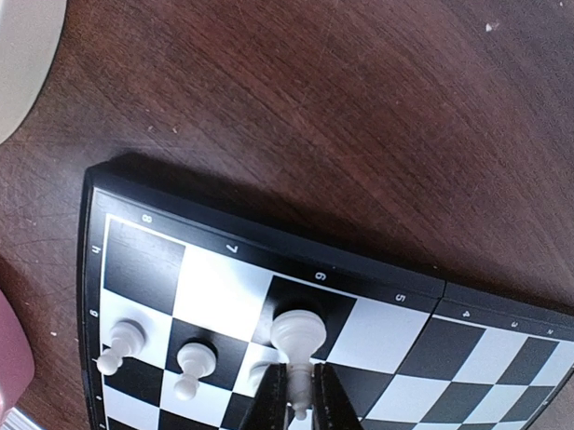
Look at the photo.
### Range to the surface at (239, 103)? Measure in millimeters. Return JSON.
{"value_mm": 107}

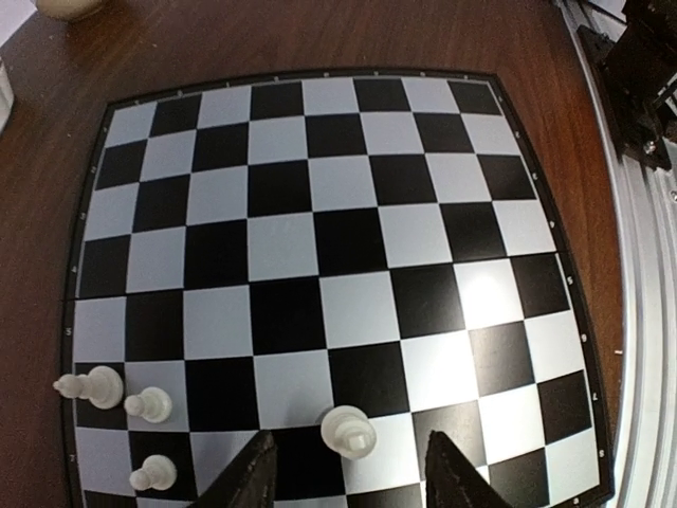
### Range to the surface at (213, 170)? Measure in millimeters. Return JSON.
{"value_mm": 173}

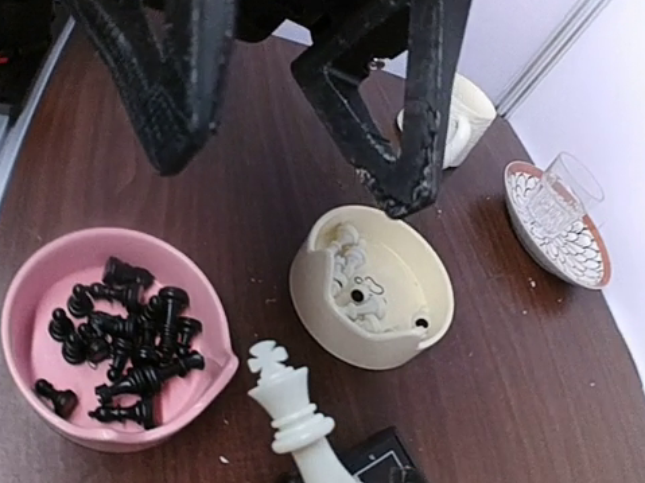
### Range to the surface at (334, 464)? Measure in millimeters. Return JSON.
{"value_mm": 83}

